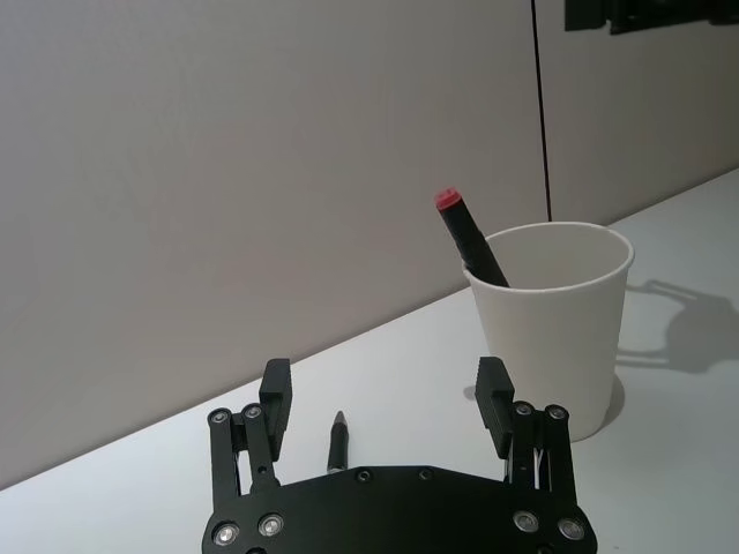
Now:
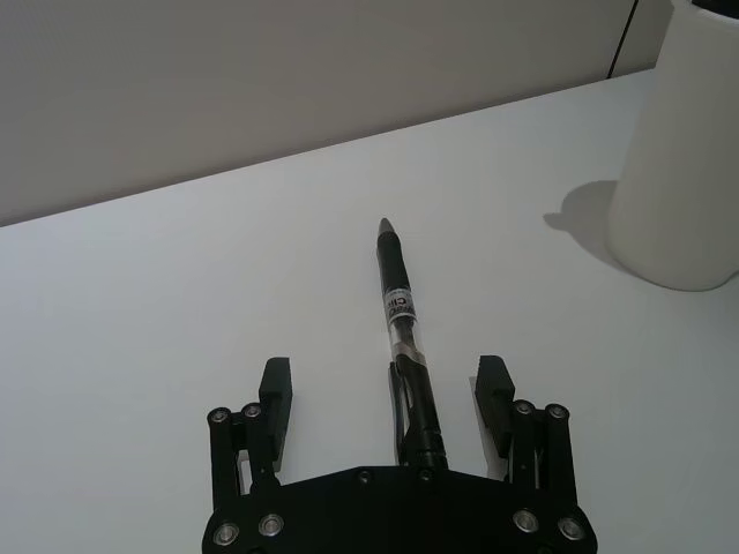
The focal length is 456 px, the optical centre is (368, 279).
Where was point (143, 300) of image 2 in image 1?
[178, 491]
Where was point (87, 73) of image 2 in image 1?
[153, 342]
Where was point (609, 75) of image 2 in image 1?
hidden
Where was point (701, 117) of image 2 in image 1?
[493, 329]
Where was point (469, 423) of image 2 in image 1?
out of view
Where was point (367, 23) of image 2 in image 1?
[330, 270]
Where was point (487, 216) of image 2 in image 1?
[422, 397]
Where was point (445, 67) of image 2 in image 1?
[400, 280]
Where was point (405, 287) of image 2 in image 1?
[340, 466]
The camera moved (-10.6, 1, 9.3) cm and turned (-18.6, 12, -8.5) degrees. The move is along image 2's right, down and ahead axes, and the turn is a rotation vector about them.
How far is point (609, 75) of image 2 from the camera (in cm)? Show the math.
Match in image 1: hidden, so can't triangulate
Estimated depth ≈ 41.4 cm
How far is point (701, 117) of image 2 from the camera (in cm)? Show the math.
Match in image 1: (493, 329)
Lens distortion: small
Without the rotation = (493, 329) rotated by (18.6, -12, 8.5) degrees = (397, 191)
Disparity in x = 397 - 701 = -304 px
Pixels from centre = 397 - 368 = 29 px
Depth = (focal length × move right - pixels from centre × move ahead) / disparity = (456 × (-10.6) - 29 × 9.3) / (-304) = (-4833.6 - 269.7) / (-304) = -5103.3 / (-304) = 16.8 cm
